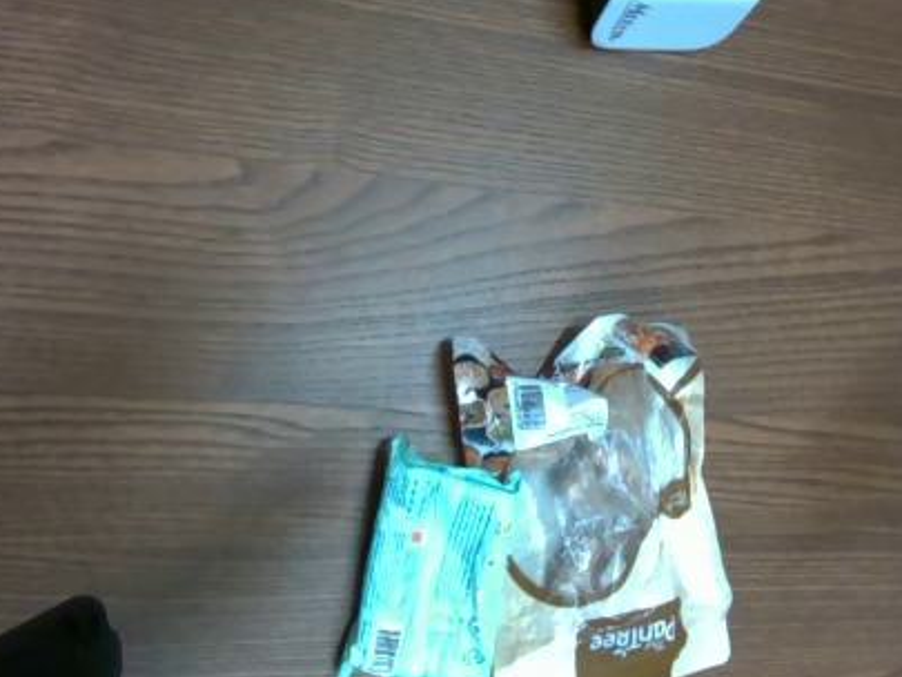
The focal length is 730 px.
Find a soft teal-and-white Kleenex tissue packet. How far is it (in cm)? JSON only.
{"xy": [430, 604], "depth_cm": 36.2}
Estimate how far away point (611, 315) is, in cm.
40.5
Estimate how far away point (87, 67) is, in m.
0.345
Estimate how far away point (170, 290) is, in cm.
35.4
